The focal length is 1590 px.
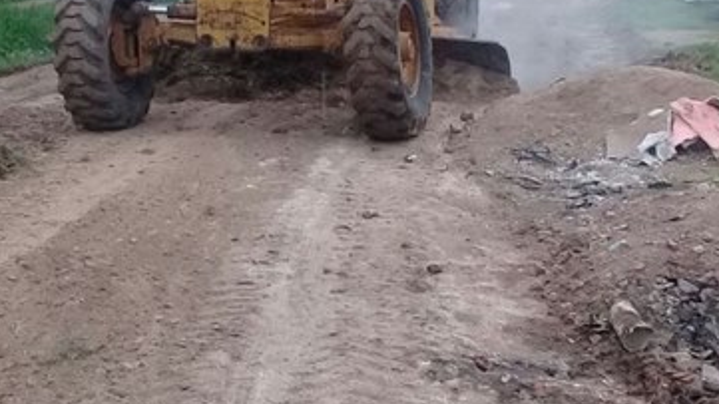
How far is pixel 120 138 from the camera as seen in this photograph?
12.3 m

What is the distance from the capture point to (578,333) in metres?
7.55

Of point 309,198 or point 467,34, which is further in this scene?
point 467,34

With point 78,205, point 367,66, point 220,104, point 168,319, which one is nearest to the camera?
point 168,319

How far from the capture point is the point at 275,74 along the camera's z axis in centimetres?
1405

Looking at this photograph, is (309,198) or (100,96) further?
(100,96)

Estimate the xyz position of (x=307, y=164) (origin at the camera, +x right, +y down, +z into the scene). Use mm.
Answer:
(-362, -264, 11119)

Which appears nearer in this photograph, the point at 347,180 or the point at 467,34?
the point at 347,180

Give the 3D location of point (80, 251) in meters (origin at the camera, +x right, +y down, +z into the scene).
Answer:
(-1.49, 0.27, 8.45)

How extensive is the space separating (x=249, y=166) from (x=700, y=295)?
163 inches

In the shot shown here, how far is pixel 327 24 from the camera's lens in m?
12.3

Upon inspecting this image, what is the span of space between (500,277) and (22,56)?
11.5 meters

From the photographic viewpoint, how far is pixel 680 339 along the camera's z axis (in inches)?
286

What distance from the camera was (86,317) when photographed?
7351mm

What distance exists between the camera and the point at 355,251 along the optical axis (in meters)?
8.70

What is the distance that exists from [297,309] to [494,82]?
727cm

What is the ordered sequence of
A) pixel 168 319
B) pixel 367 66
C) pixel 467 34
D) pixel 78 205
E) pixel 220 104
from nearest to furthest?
pixel 168 319
pixel 78 205
pixel 367 66
pixel 220 104
pixel 467 34

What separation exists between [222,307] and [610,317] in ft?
5.95

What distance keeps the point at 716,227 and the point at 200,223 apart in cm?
289

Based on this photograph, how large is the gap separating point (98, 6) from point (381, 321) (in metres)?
5.66

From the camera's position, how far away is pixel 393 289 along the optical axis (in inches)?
315

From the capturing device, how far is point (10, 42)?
62.8 feet

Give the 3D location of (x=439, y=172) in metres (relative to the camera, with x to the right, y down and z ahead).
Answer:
(0.55, -0.21, 11.14)
